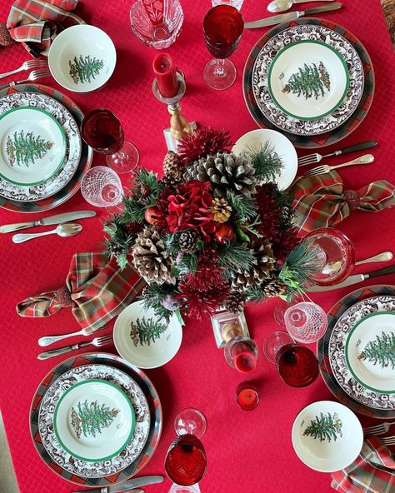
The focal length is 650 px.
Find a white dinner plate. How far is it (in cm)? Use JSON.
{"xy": [93, 420], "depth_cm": 153.3}
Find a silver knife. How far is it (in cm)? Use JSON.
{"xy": [291, 16], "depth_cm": 153.7}
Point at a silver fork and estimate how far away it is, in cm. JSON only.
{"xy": [76, 346], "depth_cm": 154.6}
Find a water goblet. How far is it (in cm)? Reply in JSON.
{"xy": [222, 44], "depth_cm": 139.2}
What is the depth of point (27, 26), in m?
1.529
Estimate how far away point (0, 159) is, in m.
1.551
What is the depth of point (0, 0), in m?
1.596
